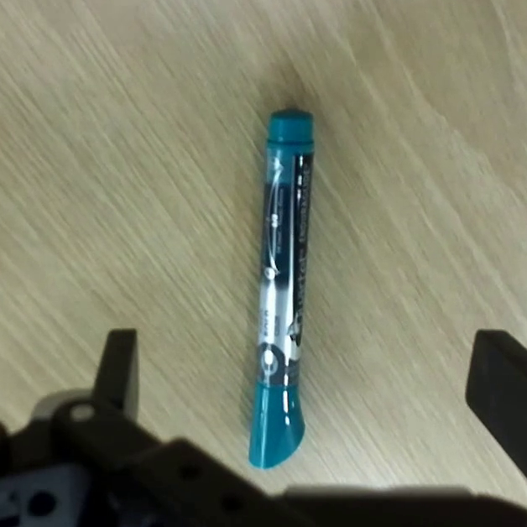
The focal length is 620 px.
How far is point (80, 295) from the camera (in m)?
0.233
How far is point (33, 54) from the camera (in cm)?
20.0
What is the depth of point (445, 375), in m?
0.238
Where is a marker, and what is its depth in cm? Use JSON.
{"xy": [291, 148], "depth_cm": 19.2}
